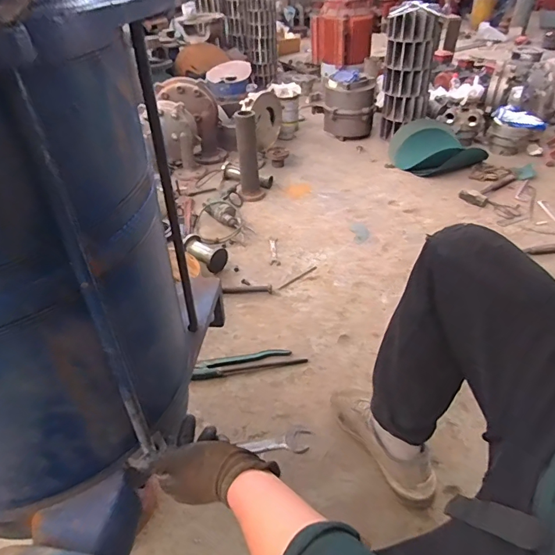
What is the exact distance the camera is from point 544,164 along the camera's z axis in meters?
1.977

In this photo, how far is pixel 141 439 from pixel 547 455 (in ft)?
1.593

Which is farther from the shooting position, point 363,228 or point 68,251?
point 363,228

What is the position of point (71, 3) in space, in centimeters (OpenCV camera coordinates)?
(-16.7, -22.2, 33.0)

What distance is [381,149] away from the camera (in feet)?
6.923

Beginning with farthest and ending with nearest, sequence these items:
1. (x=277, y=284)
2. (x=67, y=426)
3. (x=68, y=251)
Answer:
(x=277, y=284) > (x=67, y=426) > (x=68, y=251)

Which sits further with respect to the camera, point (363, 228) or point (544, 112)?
point (544, 112)

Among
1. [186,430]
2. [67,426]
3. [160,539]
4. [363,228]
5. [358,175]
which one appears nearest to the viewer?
[67,426]

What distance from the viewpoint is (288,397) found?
108.4 centimetres

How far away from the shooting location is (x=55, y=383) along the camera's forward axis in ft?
1.433

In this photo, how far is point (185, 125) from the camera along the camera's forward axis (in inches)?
73.49

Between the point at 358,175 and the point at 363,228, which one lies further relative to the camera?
the point at 358,175

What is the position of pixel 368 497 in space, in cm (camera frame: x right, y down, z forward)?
(18.7, 45.1, 90.5)

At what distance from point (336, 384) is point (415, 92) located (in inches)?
62.10

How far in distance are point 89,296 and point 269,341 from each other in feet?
2.801

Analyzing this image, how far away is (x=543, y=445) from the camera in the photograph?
0.517 metres

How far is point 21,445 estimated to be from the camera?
0.456 m

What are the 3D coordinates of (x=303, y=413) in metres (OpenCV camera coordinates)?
(0.063, 0.325, 1.048)

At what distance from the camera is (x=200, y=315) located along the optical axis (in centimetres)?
76.3

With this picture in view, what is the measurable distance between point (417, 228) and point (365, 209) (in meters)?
0.227

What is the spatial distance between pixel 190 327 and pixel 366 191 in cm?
130.4

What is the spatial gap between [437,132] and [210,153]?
112.4cm

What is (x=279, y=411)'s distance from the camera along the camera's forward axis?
1058 millimetres
